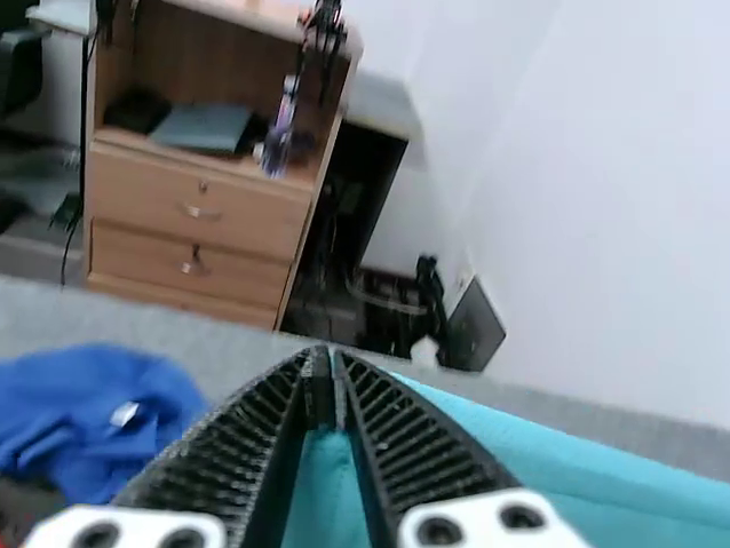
**distance from camera to the spot at [277, 275]? I need it in feet. Answer in JSON.**
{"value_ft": 4.8}

**distance from camera to the spot at [188, 195]? I need it in feet. Answer in JSON.**
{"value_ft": 4.3}

**distance from camera to the spot at [412, 79]? I need it in feet. Answer in JSON.**
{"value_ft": 5.3}

**distance from camera to the spot at [341, 437]? I need it in feet. Answer in JSON.**
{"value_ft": 0.4}

**distance from camera to the spot at [52, 360]? I need it in feet. Answer in JSON.**
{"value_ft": 1.6}

